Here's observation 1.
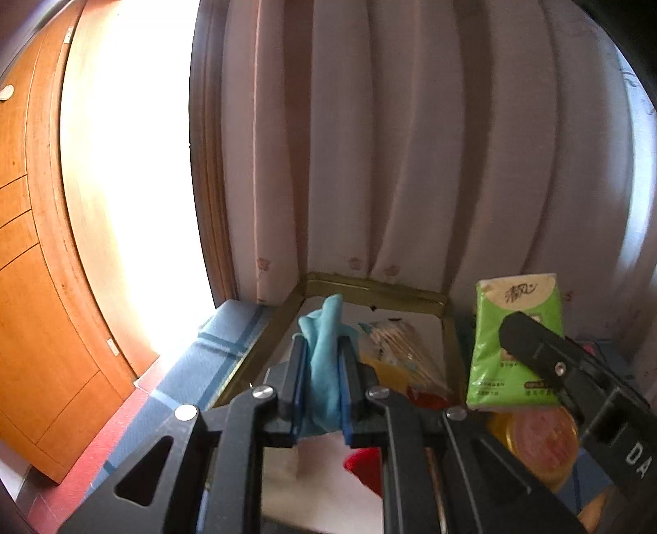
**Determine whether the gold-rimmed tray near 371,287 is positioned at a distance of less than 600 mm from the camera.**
yes

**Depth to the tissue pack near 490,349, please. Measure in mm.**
95 mm

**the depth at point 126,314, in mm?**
868 mm

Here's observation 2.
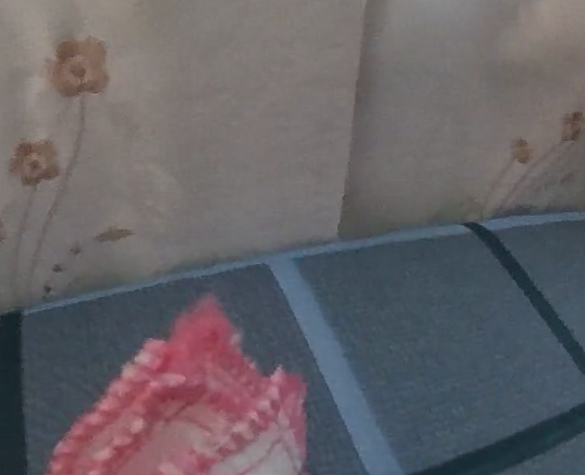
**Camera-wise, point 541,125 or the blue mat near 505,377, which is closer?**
the blue mat near 505,377

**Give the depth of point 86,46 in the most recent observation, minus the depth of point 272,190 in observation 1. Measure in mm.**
-126 mm

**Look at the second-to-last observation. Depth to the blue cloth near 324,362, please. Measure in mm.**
105 mm

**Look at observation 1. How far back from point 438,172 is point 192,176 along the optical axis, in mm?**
114 mm

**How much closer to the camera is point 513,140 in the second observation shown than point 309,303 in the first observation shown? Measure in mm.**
131 mm

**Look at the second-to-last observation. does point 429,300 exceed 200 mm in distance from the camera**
yes

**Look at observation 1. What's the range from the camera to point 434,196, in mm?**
222 mm

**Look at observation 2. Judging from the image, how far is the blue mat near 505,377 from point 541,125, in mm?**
119 mm

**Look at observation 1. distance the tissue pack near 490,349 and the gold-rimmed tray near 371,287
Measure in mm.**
229 mm

